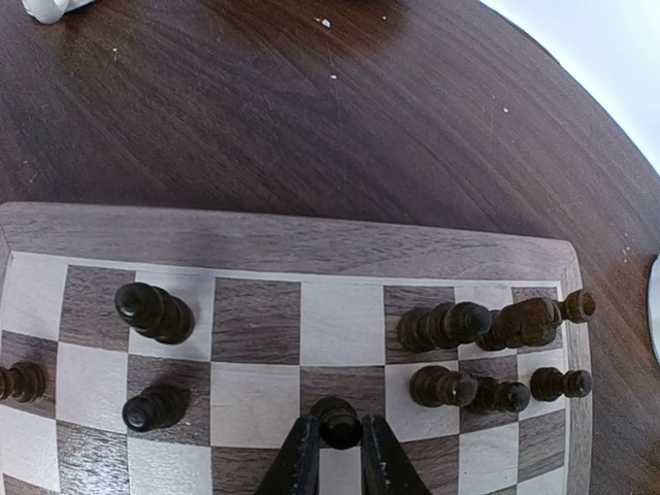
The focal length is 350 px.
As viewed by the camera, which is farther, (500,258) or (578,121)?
(578,121)

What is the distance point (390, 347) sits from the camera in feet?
0.404

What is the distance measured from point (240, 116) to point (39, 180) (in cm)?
11.6

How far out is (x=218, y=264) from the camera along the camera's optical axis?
0.120 m

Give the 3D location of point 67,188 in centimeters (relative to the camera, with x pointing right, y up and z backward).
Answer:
(-13.5, 2.8, -13.9)

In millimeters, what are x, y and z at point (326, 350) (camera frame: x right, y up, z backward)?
(-3, -37, -118)

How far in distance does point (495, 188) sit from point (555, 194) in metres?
0.054

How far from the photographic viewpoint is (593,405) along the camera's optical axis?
0.520ft

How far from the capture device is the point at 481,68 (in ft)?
0.737

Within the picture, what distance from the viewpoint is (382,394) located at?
117 mm

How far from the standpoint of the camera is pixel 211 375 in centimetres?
10.8

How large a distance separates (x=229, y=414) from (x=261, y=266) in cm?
5.3

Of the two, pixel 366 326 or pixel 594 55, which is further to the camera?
pixel 594 55

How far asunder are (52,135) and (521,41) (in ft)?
1.227

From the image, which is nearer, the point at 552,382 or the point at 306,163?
the point at 552,382

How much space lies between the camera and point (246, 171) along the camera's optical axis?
160 mm

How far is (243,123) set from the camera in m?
0.168

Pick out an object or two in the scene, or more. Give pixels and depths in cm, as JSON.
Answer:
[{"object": "dark brown pawn", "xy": [337, 419], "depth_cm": 8.6}]
